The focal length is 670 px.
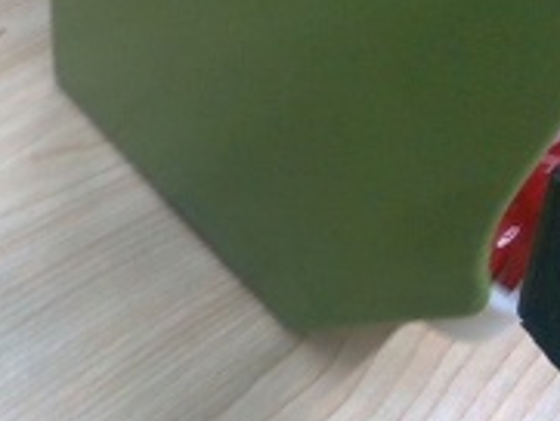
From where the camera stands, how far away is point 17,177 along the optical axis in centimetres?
20.4

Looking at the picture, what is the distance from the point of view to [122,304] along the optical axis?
0.623 ft

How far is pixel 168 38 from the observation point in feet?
0.53

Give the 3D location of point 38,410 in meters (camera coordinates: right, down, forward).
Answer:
(-0.062, 0.052, 0.169)

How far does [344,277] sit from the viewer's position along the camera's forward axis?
0.16 m

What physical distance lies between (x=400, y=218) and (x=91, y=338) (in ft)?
0.31

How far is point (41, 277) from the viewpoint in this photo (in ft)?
0.62

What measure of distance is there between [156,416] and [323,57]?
0.10 metres

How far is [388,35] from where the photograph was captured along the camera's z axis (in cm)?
11.7

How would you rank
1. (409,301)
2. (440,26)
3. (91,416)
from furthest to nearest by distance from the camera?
(91,416), (409,301), (440,26)

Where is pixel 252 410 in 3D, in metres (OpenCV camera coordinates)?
(-0.008, 0.053, 0.184)

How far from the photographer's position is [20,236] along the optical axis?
193mm

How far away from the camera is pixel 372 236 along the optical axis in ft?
0.48

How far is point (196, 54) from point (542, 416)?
0.14 meters

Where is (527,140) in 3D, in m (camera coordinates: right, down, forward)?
(0.036, -0.011, 0.110)

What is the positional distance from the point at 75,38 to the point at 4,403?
0.11 m

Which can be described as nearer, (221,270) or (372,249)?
(372,249)

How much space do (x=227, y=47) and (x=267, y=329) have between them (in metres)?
0.09

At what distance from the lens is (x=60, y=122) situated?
220mm

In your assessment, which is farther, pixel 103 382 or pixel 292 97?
pixel 103 382

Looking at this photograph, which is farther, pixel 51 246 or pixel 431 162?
pixel 51 246

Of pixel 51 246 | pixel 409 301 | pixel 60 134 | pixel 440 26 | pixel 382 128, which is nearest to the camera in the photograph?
pixel 440 26

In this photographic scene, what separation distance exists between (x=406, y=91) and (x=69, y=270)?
4.55 inches
